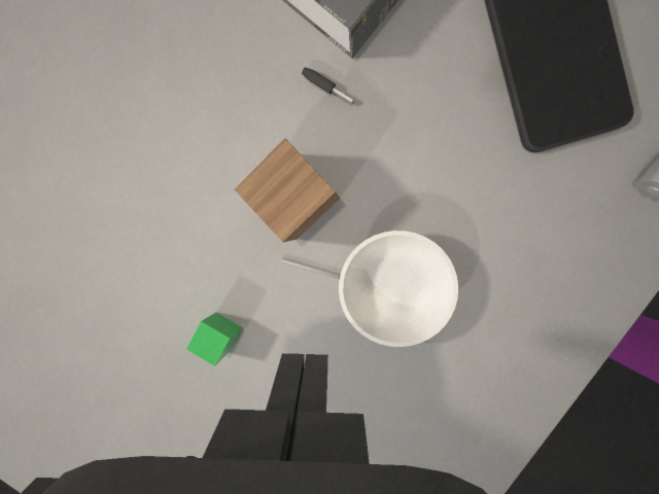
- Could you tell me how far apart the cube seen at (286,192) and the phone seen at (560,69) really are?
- 20.1cm.
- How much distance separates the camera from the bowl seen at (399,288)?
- 23.5cm.
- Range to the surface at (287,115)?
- 23.8cm.
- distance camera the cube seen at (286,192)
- 19.6cm.
